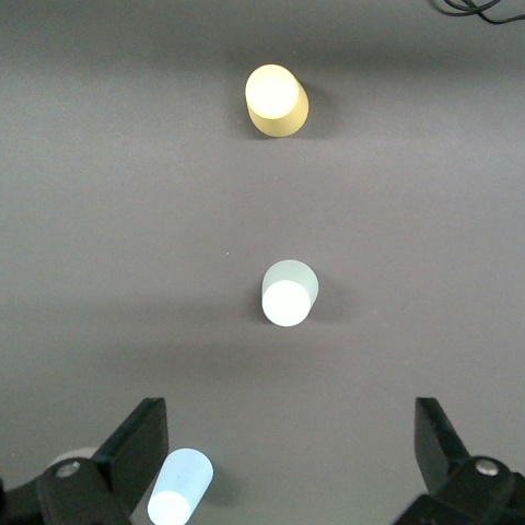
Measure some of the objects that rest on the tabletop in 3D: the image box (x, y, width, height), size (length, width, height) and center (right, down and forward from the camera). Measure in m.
1. yellow cylinder: [245, 65, 63, 73], [0.065, 0.063, 0.090], [0.019, -0.183, 0.495] m
2. light blue cylinder: [261, 259, 58, 68], [0.062, 0.061, 0.104], [0.037, 0.033, 0.525] m

